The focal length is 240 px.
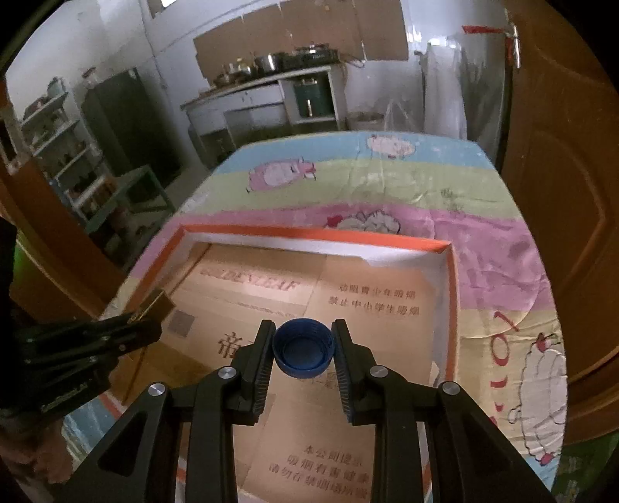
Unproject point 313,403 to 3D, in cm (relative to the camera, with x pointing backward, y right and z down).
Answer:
(-14.4, 0.6, 9.4)

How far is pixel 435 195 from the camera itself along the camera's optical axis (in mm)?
259

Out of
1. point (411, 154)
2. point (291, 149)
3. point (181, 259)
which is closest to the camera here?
point (181, 259)

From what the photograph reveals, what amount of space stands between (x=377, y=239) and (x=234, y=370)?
15.7cm

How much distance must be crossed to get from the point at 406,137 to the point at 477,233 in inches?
10.80

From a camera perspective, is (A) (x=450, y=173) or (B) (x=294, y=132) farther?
(B) (x=294, y=132)

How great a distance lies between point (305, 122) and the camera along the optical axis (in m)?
1.44

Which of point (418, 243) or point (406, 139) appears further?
point (406, 139)

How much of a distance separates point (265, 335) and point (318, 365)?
0.099 ft

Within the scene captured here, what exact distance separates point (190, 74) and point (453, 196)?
8.483 feet

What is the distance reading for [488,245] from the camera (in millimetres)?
196

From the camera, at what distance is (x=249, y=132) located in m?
1.74

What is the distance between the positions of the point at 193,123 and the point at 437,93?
176.3 cm

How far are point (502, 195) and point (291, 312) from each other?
0.32m

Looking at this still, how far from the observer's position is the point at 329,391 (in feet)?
0.48

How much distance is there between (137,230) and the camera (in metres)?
1.49

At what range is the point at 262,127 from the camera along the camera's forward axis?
1.72 meters

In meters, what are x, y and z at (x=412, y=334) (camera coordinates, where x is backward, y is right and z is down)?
(-0.157, 0.078, 0.050)

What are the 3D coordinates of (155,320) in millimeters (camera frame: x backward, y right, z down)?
(-149, -111, 41)

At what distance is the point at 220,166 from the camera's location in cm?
46.3

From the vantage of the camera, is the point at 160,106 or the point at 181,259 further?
the point at 160,106

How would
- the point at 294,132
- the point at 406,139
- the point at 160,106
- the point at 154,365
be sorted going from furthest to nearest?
the point at 160,106 → the point at 294,132 → the point at 406,139 → the point at 154,365

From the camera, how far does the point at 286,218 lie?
0.28 meters
